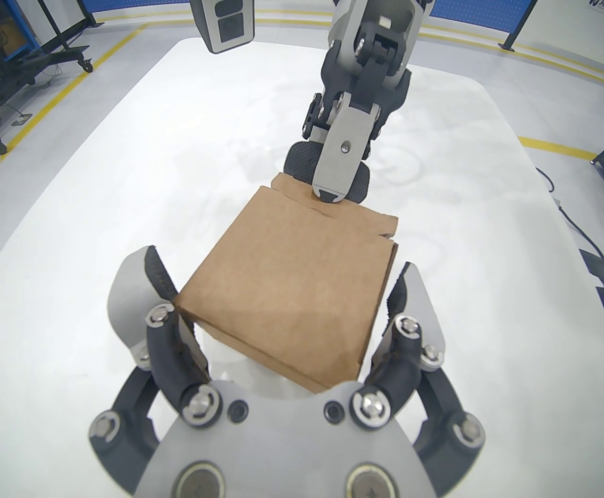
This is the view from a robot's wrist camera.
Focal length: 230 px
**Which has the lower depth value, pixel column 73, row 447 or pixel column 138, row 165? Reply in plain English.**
From the camera's viewpoint, the closer of pixel column 73, row 447 and pixel column 138, row 165 is pixel column 73, row 447.

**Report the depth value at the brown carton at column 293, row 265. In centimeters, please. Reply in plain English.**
The camera depth at the brown carton at column 293, row 265 is 10.7 cm.

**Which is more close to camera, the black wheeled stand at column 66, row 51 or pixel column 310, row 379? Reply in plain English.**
Looking at the black wheeled stand at column 66, row 51 and pixel column 310, row 379, the camera sits closer to pixel column 310, row 379.

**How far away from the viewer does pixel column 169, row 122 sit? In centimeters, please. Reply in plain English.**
From where the picture was taken, pixel column 169, row 122 is about 28.7 cm away.

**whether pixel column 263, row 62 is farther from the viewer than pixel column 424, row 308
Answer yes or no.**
yes

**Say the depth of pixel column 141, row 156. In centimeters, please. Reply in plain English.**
The image puts pixel column 141, row 156 at a depth of 25.4 cm.

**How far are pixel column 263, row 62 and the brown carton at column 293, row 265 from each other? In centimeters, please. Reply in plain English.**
Between pixel column 263, row 62 and the brown carton at column 293, row 265, the distance is 43.7 cm.

